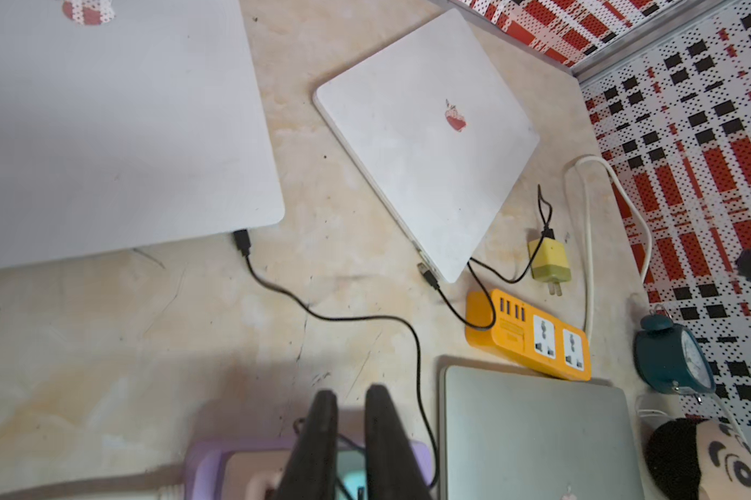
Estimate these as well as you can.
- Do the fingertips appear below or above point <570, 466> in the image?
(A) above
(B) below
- A
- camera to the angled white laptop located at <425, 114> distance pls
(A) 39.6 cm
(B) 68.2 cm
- A
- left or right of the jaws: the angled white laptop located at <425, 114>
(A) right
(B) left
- A
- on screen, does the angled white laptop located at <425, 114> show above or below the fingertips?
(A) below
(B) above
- B
